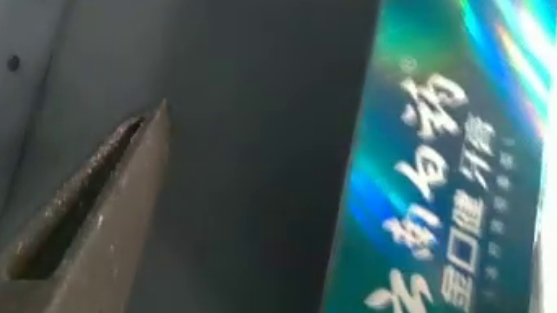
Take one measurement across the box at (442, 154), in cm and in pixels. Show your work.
Real size ≈ 3.7 cm
Opposite edges: (354, 144), (543, 167)
Size in pixels = √((543 - 354)² + (167 - 144)²) = 190 px
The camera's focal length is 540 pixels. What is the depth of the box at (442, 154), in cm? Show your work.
Distance = focal length × real size / size in pixels = 540 × 3.7 / 190 = 10.5 cm
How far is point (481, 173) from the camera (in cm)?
10.3
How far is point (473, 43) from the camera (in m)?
0.11
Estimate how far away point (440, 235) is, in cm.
10.1
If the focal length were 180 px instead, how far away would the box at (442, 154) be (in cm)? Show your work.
Distance = focal length × real size / size in pixels = 180 × 3.7 / 190 = 3.5 cm
